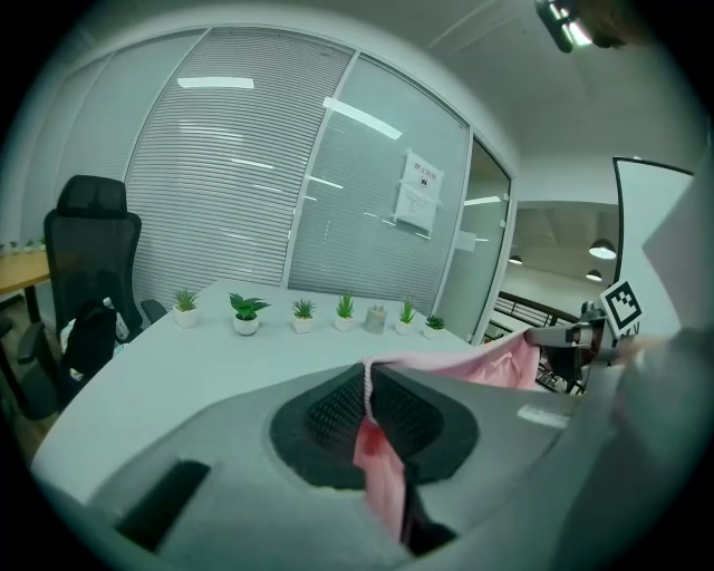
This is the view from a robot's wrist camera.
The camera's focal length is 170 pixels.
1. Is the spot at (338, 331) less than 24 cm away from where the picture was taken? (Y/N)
N
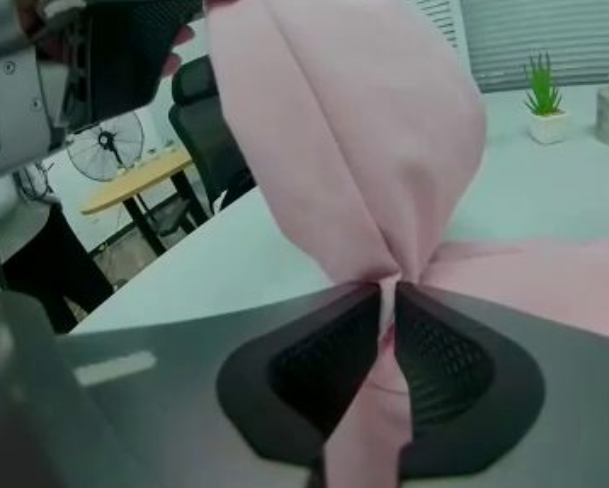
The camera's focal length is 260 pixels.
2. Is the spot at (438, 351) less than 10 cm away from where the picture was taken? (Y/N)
Y
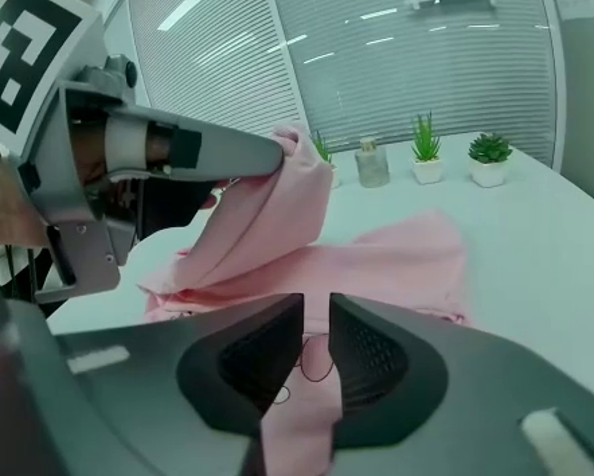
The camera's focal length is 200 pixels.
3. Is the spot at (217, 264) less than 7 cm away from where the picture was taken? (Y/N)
N
